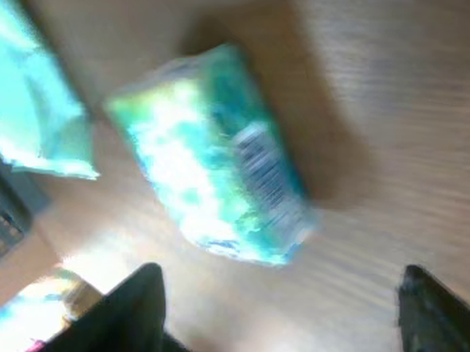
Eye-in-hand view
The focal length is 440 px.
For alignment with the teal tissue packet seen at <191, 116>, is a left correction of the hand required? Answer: Yes.
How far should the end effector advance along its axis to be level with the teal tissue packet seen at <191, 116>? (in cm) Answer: 4.9 cm.
